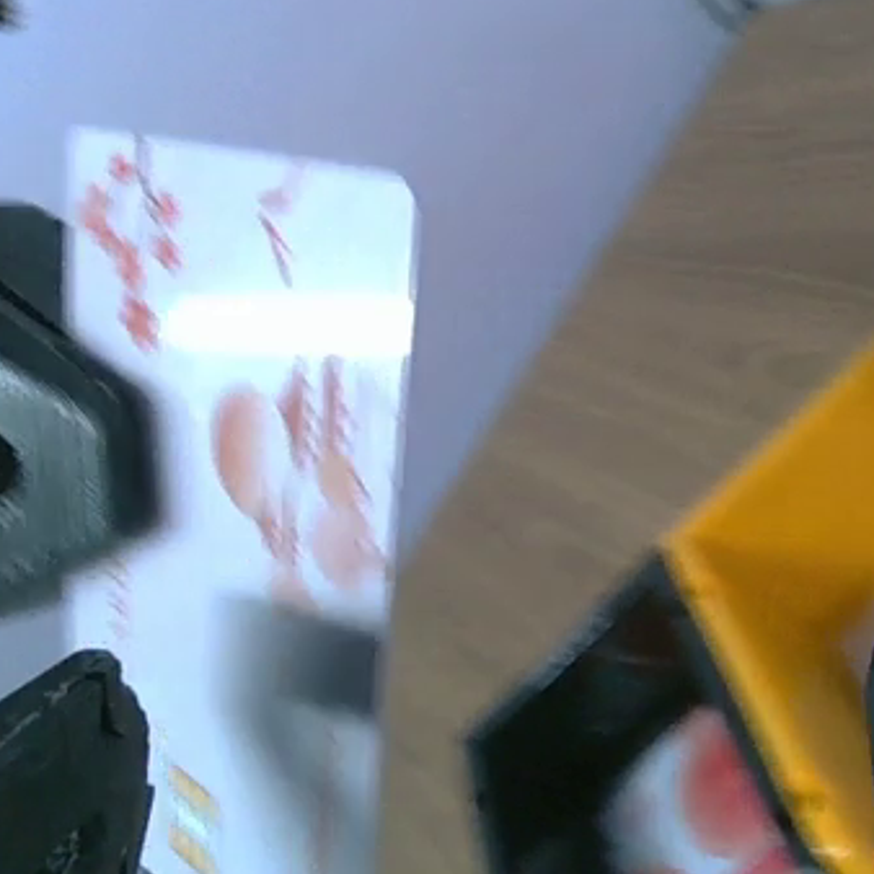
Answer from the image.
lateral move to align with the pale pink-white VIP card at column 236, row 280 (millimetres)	left: 25
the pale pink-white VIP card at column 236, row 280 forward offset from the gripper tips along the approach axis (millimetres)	16
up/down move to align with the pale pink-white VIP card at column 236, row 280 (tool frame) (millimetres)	up: 37
